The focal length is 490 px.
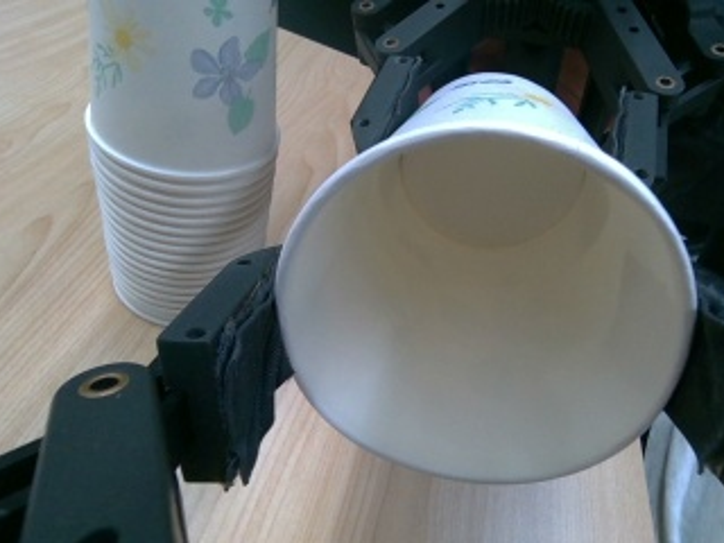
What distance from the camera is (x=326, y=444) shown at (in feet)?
0.738

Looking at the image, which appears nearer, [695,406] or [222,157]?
[695,406]

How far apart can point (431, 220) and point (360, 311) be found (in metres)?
0.051

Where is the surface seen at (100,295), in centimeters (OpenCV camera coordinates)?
(-12.8, 1.2, 25.2)

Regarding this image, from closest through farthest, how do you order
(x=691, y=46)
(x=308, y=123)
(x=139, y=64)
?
(x=691, y=46)
(x=139, y=64)
(x=308, y=123)

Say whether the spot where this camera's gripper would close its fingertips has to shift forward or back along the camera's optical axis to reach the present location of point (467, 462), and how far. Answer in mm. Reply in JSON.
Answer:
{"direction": "back", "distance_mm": 20}

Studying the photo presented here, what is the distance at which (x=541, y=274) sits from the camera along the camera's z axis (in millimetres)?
122

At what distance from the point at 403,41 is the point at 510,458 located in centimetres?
11.9

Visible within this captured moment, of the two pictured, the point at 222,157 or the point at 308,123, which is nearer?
the point at 222,157

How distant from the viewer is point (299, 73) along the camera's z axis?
459 mm

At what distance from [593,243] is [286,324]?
0.068 meters

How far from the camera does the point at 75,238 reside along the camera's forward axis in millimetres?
272

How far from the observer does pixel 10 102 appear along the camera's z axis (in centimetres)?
33.3

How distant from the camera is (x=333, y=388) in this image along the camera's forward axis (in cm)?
9.3

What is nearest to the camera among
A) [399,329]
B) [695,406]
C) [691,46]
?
[695,406]

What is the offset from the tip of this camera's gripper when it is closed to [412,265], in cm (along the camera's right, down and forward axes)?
(-0.7, -0.8, 1.9)

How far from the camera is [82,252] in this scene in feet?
0.876

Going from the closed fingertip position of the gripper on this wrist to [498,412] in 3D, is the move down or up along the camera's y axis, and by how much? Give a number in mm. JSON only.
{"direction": "down", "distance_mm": 22}

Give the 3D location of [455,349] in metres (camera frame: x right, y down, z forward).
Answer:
(0.022, 0.018, 0.111)

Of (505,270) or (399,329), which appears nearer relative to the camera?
(399,329)

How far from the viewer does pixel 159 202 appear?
0.194 meters

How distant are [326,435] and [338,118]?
0.920 feet

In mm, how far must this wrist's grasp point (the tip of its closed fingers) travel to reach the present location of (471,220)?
37

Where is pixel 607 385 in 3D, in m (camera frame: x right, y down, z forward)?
(0.046, 0.021, 0.087)

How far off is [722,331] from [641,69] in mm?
90

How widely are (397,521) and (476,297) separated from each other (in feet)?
0.427

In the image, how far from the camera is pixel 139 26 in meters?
0.151
